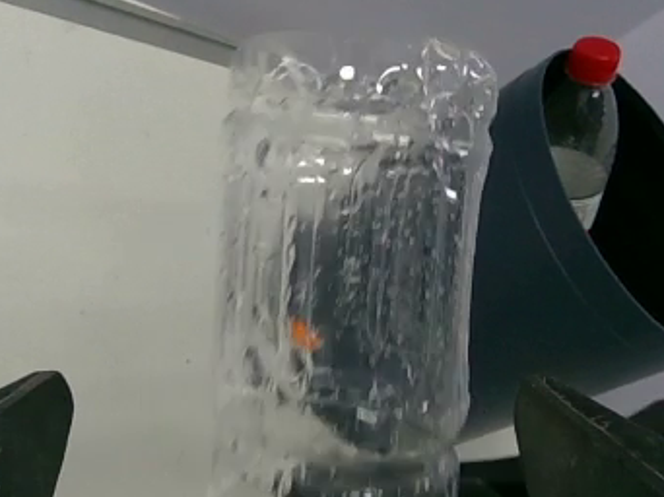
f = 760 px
Would the red-capped bottle located at (581, 107) sit on the right once the photo is rotated through 180 degrees?

no

If a plan requires the red-capped bottle located at (581, 107) to be left of the gripper in the camera view, is that requirement met?

no

When the red cap located at (593, 63) is dragged toward the photo's centre, which side of it leads, left or right?

left

